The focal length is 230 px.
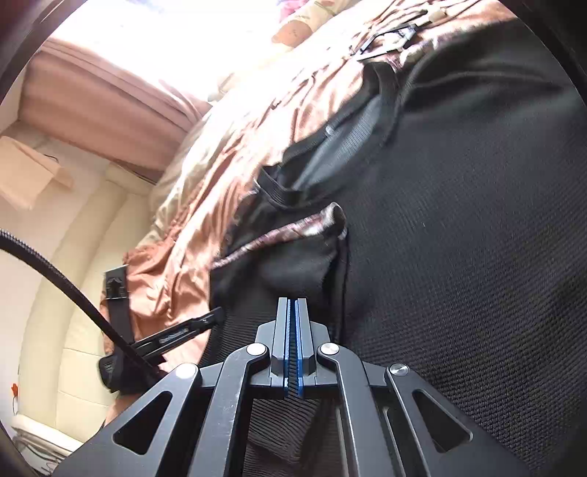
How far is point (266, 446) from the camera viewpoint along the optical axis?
147 mm

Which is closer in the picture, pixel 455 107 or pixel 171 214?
pixel 455 107

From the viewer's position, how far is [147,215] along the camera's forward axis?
126.5cm

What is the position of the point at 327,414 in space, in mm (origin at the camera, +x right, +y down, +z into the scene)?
(23, 107, 127)

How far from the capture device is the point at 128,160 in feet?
4.010

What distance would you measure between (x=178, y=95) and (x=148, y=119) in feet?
0.843

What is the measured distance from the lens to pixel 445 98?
140 mm

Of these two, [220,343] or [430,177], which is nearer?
[430,177]

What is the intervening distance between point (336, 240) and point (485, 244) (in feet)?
0.394

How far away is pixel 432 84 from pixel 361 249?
180mm

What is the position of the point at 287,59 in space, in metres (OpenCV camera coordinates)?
(-0.023, -0.904, 0.825)

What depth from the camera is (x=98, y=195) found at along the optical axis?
1127mm

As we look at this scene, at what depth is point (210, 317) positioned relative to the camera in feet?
0.733

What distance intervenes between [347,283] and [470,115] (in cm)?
17.4

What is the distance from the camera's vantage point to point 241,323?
24.3cm

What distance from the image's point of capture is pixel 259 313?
0.757 feet

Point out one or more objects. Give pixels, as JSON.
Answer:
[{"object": "cream padded wall", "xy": [73, 312]}, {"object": "clip", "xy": [117, 293]}]

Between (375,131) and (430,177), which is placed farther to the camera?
(375,131)
